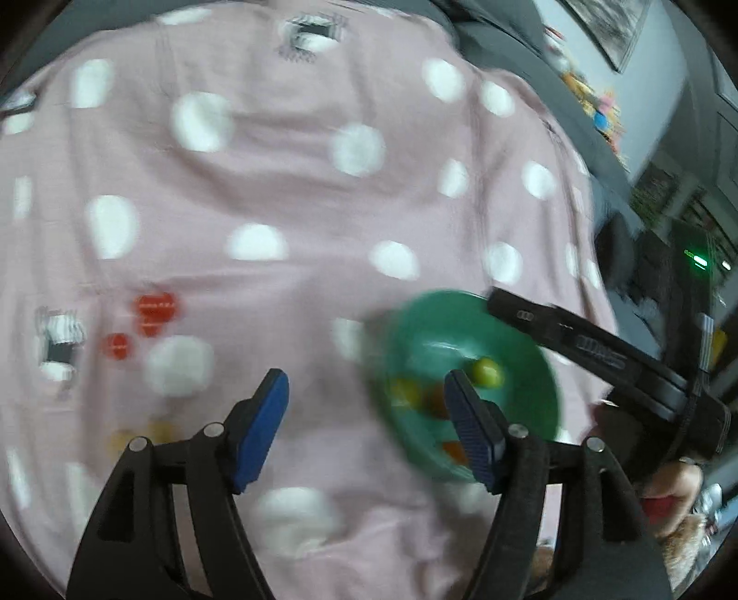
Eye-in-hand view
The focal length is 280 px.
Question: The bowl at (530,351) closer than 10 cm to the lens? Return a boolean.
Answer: false

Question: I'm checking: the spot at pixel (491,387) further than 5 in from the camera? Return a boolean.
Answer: true

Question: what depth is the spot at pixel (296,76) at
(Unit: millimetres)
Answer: 241 mm

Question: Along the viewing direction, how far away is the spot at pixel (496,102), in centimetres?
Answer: 37.9 cm

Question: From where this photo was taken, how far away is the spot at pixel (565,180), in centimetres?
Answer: 46.2 cm

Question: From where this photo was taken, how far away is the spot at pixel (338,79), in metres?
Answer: 0.262 m

